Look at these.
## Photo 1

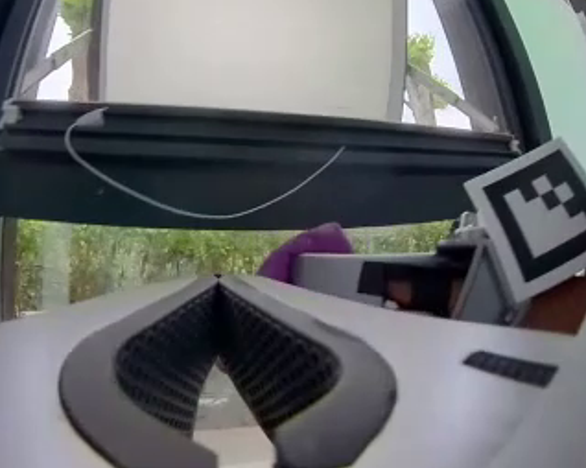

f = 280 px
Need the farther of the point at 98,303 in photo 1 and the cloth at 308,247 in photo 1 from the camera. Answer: the cloth at 308,247 in photo 1
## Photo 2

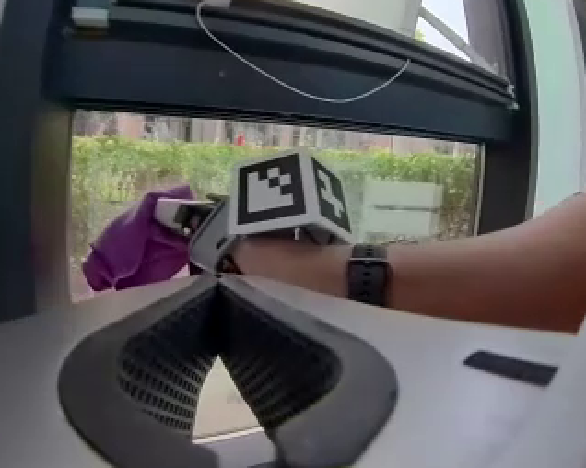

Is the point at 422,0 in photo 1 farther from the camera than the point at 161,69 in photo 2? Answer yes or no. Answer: yes
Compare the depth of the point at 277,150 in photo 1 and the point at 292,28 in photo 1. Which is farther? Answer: the point at 292,28 in photo 1
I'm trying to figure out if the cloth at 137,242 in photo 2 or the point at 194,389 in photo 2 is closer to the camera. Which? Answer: the point at 194,389 in photo 2
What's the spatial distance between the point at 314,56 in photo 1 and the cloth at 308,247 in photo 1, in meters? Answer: 0.542 metres
